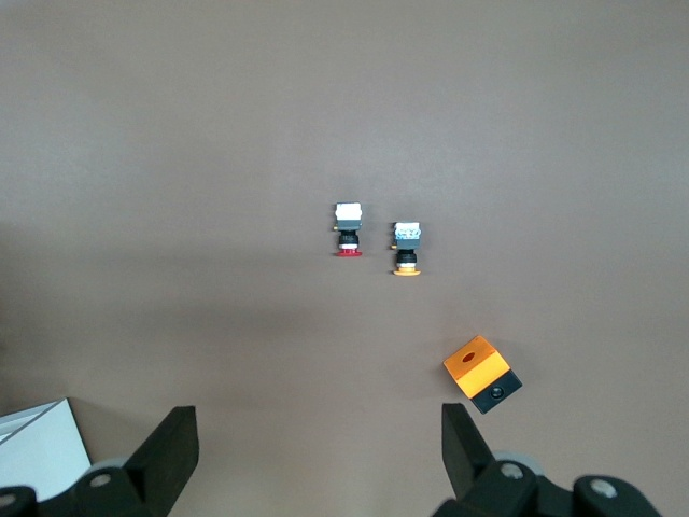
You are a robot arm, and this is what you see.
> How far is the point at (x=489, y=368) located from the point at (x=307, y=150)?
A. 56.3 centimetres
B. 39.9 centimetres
B.
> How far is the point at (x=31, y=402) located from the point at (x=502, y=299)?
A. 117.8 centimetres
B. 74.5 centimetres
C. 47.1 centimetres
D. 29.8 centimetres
B.
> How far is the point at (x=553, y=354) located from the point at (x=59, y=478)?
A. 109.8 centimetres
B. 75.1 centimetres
B.
